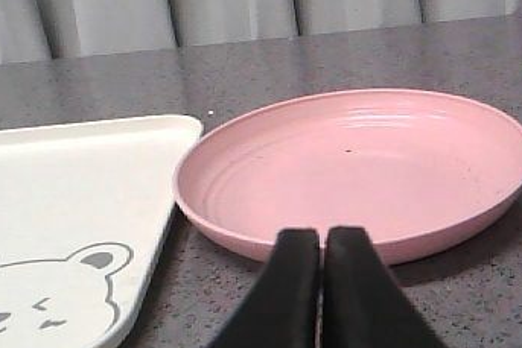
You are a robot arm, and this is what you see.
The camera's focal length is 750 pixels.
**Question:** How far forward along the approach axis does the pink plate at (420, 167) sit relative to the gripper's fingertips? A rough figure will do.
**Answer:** 30 cm

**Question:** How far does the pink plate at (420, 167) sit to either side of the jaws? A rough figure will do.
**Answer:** right: 6 cm

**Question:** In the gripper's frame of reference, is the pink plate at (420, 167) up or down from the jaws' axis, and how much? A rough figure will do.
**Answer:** down: 13 cm

